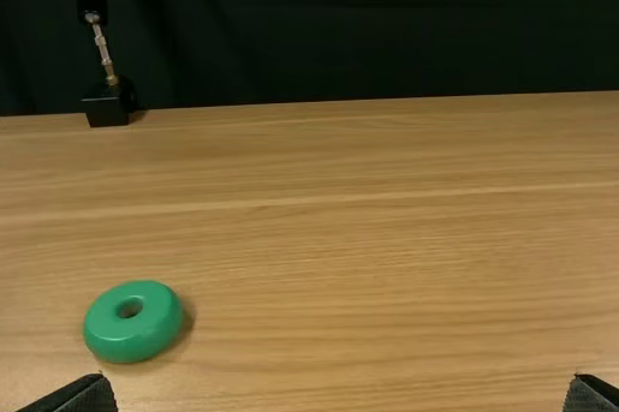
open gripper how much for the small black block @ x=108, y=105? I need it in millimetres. about 67 millimetres
